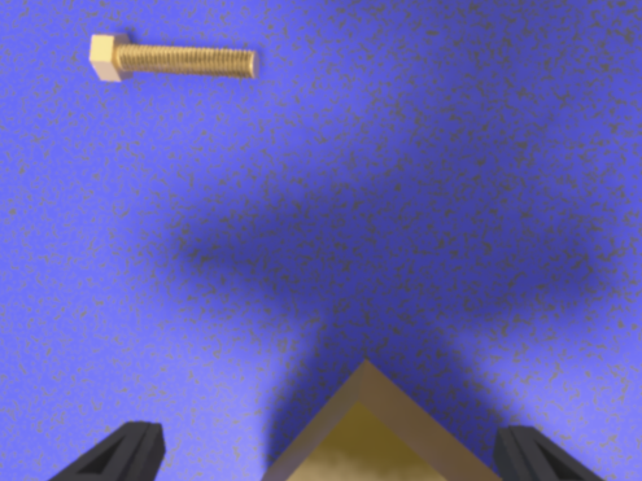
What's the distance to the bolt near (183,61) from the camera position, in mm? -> Maybe 140mm.
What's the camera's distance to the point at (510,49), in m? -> Somewhere near 0.138m.
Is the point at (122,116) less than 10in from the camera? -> yes
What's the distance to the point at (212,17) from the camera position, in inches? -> Around 5.9in.
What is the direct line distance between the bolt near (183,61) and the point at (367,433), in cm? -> It comes to 11.0cm.
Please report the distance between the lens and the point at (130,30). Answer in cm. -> Looks like 15.3cm.
